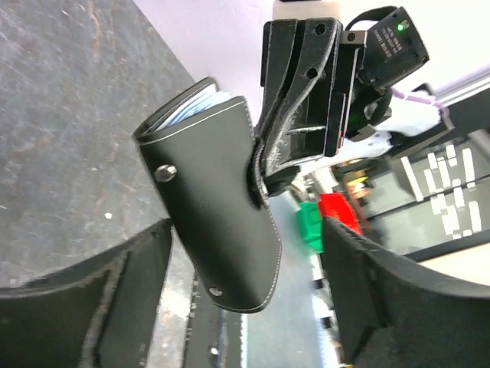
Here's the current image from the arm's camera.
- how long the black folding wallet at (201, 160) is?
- Approx. 0.119 meters
